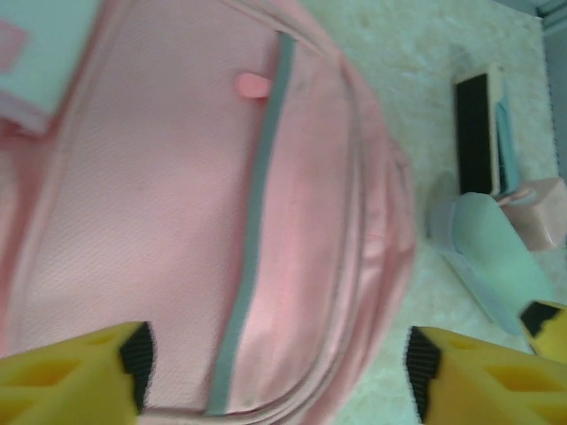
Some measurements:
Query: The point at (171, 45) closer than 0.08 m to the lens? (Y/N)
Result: N.
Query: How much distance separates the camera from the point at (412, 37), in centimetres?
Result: It's about 38.3 cm away.
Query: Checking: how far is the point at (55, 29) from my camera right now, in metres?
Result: About 0.160 m.
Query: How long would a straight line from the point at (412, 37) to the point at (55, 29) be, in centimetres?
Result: Around 35.5 cm, point to point.
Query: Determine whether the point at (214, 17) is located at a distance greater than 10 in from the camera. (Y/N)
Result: N.
